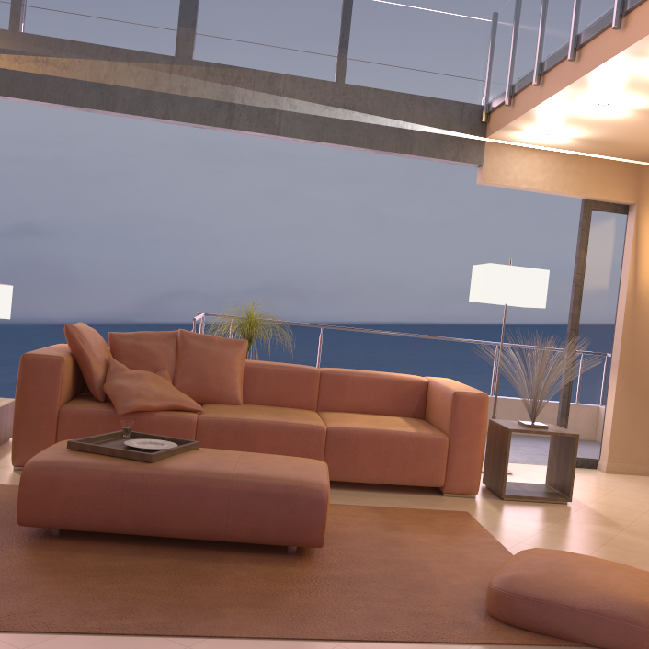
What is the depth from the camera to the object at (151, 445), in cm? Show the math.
Opposite edges: (124, 442), (178, 446)
True size across the line of sight ≈ 24.9 cm
Size in pixels = √((178 − 124)² + (446 − 442)²) = 54 px
Focal length ≈ 820 px
Distance from the camera = focal length × true size / size in pixels = 820 × 24.9 / 54 = 378.1 cm
